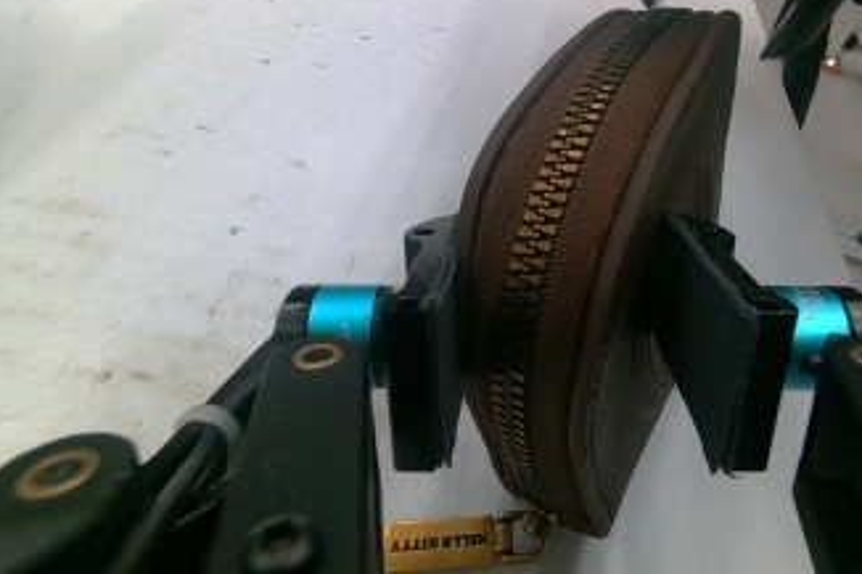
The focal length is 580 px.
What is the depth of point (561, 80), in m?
0.095
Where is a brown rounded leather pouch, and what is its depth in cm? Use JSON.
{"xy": [601, 157], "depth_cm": 8.7}
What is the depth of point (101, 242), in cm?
14.7
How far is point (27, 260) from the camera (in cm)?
13.9
